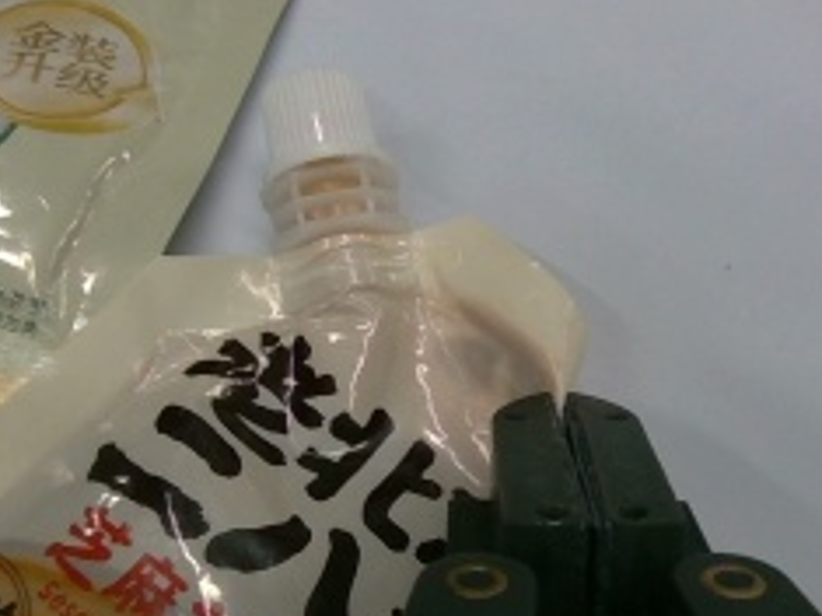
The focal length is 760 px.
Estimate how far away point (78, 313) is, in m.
0.11
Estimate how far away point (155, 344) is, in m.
0.09
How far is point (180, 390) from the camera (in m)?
0.09
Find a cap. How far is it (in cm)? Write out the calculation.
Location: (320, 127)
Endpoints: (268, 129), (365, 111)
Span in the image = √((365 - 268)² + (129 - 111)²) = 99 px
Real span ≈ 1.4 cm
Depth = focal length × real span / span in the image = 760 × 1.4 / 99 = 10.7 cm
